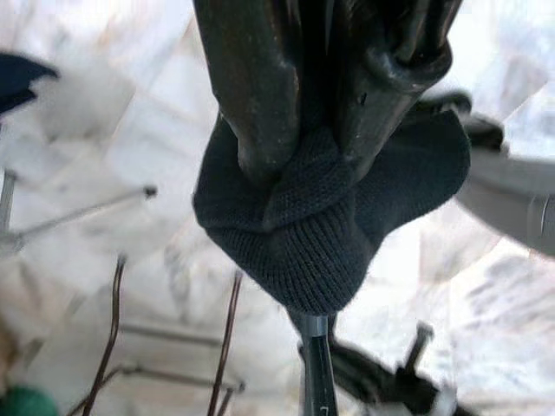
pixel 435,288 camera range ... 40.8 in
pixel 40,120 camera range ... 36.1 in
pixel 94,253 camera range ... 43.5 in
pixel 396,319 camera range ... 44.5 in
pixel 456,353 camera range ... 46.0 in
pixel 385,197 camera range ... 3.8 in
